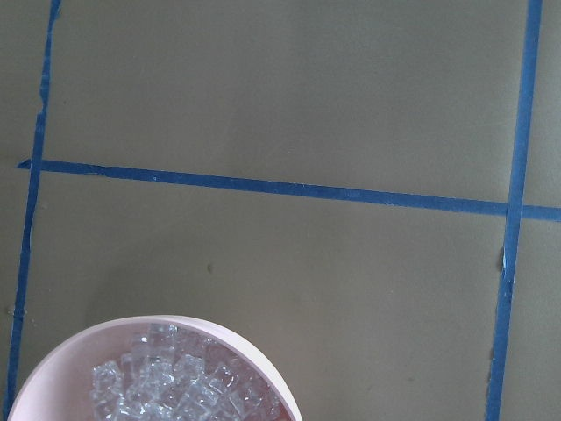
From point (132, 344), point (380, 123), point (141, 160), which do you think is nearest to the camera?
point (132, 344)

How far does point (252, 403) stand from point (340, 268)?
11.9 centimetres

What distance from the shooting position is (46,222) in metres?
0.361

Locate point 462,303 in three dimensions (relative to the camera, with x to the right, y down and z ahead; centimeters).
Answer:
(14.0, 7.3, 31.4)

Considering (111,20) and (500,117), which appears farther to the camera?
(111,20)

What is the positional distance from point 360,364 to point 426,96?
219 mm

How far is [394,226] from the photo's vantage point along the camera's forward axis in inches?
12.66

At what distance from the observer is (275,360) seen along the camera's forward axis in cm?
33.1

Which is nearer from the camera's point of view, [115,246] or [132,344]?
[132,344]

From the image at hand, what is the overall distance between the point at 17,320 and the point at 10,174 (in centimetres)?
13.2

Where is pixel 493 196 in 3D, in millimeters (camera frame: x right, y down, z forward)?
(163, -10, 312)

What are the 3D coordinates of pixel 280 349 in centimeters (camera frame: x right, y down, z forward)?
(-0.1, 11.5, 33.1)

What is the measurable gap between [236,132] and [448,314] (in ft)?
0.733

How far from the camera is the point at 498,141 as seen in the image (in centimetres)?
31.3

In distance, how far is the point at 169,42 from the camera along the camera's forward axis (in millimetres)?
349

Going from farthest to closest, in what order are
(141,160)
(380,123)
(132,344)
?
1. (141,160)
2. (380,123)
3. (132,344)

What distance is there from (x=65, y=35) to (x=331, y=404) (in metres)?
0.393

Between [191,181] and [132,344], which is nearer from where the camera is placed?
[132,344]

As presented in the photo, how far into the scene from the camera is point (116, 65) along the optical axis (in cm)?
35.5

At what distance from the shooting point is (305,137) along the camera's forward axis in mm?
332

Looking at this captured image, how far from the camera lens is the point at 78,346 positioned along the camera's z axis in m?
0.265

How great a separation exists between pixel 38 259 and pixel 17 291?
35 mm

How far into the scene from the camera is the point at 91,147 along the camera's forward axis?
0.357m
